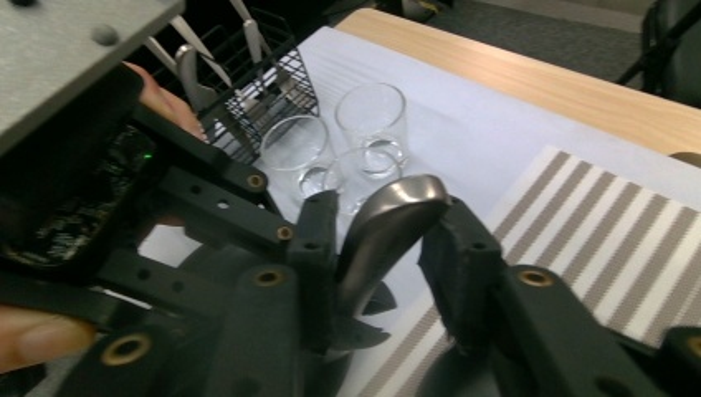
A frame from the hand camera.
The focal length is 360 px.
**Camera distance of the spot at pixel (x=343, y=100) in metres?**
That's 0.385 m.

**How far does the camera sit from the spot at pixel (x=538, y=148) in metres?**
That's 0.390 m.

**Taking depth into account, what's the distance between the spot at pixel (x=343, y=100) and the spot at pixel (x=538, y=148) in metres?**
About 0.219 m.

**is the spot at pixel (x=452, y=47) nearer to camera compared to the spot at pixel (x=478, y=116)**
no

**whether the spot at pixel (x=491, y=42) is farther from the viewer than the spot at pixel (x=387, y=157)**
yes

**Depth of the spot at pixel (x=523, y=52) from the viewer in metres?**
The camera is 1.397 m from the spot at pixel (x=523, y=52).

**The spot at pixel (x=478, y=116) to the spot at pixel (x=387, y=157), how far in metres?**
That's roughly 0.132 m.

